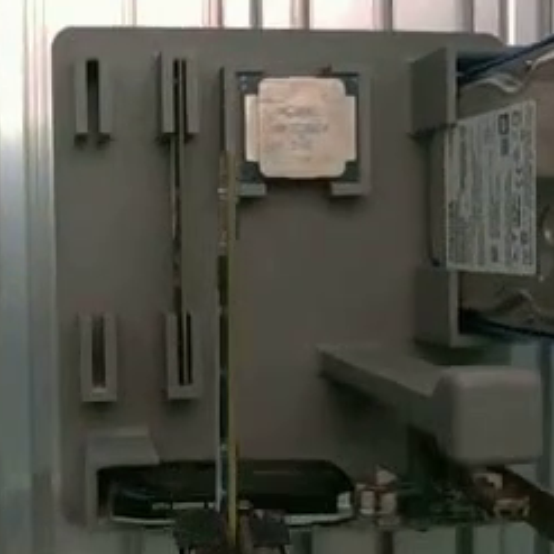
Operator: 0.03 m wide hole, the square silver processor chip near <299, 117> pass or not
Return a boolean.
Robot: false
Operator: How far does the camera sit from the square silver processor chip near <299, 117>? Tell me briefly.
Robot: The z-distance from the camera to the square silver processor chip near <299, 117> is 0.382 m.
